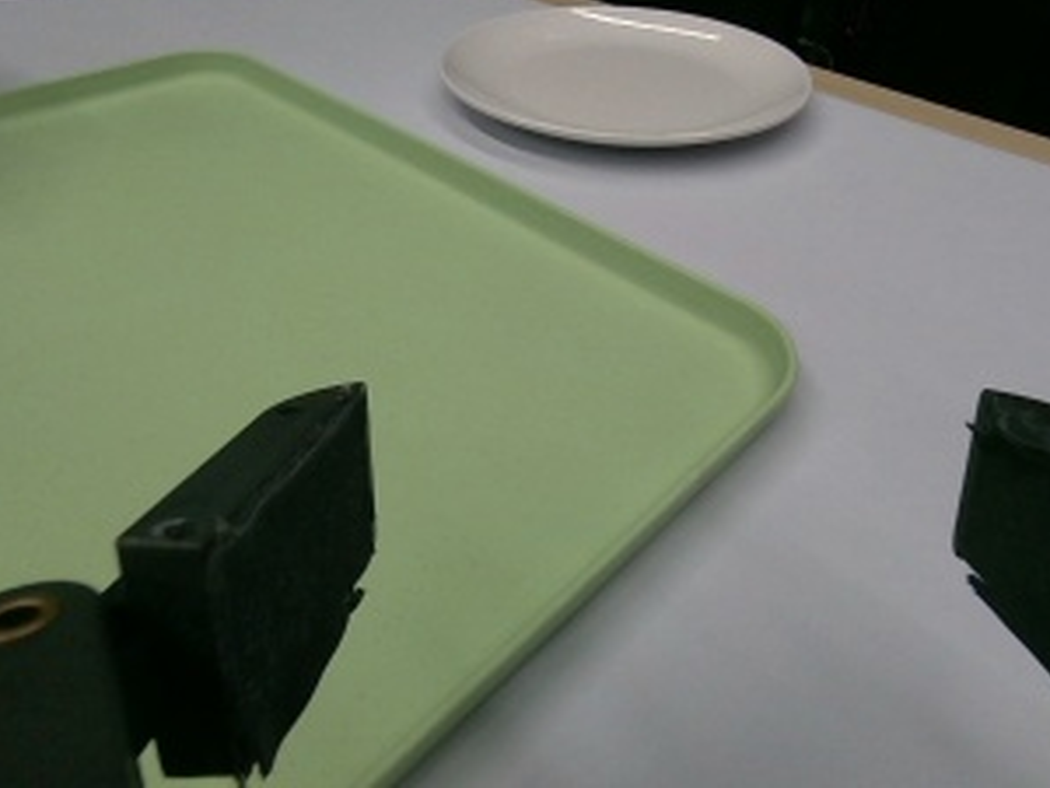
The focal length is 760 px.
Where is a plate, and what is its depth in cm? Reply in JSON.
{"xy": [624, 71], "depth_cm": 44.1}
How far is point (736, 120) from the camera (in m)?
0.383
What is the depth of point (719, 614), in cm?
18.7
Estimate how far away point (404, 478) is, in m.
0.209
